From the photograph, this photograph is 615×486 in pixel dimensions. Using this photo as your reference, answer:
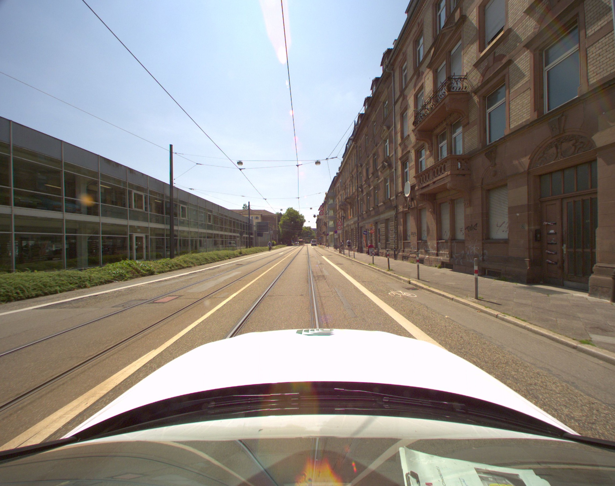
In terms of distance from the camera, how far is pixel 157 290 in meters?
7.31

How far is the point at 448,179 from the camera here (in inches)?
386

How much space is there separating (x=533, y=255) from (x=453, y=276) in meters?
2.45

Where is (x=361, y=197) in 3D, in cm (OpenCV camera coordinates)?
(621, -543, 2856)

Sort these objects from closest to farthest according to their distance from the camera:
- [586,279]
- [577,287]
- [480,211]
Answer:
[586,279] < [577,287] < [480,211]

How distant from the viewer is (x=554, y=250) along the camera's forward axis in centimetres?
676

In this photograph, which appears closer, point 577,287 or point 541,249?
point 577,287

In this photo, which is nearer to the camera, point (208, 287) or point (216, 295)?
point (216, 295)

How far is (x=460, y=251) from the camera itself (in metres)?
10.4

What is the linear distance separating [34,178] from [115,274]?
10944 millimetres

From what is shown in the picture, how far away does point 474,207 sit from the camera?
939 centimetres

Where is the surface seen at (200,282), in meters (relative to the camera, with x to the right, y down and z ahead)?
(-4.27, 1.54, 8.86)

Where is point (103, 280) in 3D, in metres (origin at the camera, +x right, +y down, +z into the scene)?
(-8.55, 1.58, 9.45)

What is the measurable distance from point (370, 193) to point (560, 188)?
18.5 m

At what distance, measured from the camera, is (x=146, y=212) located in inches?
729

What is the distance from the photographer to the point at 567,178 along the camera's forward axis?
6379 millimetres

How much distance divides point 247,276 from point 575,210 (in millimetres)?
10995

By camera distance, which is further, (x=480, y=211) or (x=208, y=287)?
(x=480, y=211)

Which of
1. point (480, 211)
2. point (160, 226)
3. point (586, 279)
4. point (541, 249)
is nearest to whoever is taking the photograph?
point (586, 279)

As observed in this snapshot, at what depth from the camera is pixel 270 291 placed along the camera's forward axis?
23.6 feet

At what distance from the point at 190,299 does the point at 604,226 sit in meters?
10.2

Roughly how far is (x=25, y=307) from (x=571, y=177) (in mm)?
14497

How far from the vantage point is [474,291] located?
21.0ft
